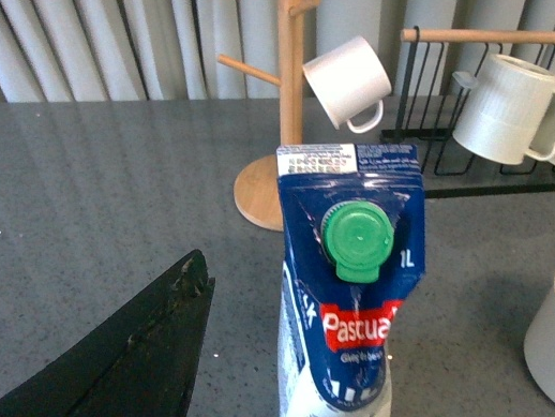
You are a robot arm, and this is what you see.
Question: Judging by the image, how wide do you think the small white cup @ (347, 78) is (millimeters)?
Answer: 67 millimeters

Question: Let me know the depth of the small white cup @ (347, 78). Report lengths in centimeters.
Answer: 39.9 centimeters

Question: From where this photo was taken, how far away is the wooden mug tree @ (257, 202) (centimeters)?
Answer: 45.8 centimeters

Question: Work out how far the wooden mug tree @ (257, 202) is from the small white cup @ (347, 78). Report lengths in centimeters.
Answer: 16.4 centimeters

